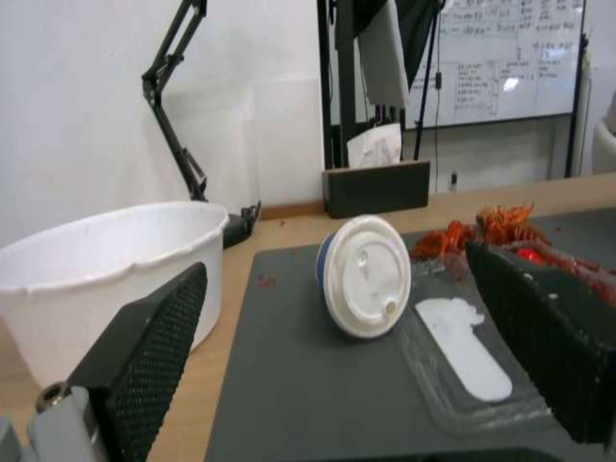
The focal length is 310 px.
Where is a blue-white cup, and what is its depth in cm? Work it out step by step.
Position in the image: (365, 282)
Edges: (321, 287), (410, 267)
Apparent size = √((410 - 321)² + (287 - 267)²) = 91 px
True size ≈ 9.0 cm
Distance = focal length · true size / apparent size = 310 · 9.0 / 91 = 30.7 cm
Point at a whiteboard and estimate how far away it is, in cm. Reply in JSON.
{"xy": [507, 58], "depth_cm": 243.5}
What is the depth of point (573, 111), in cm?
262.3
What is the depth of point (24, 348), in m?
0.271
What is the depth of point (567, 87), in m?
2.566
